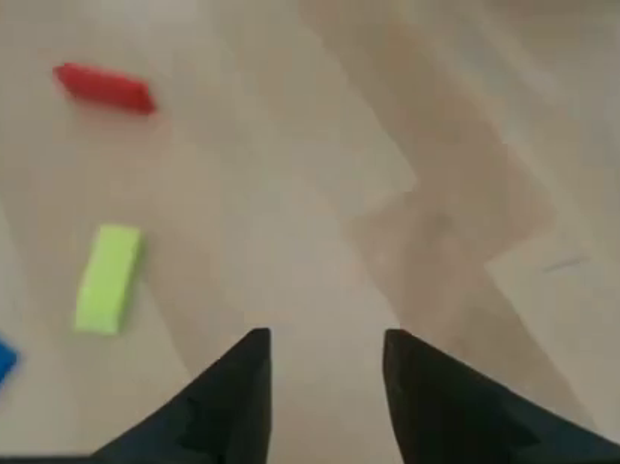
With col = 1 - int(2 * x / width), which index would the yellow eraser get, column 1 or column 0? column 1
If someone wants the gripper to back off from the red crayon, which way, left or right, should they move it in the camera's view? right
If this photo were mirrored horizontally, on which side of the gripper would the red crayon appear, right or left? right
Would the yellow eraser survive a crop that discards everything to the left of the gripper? no
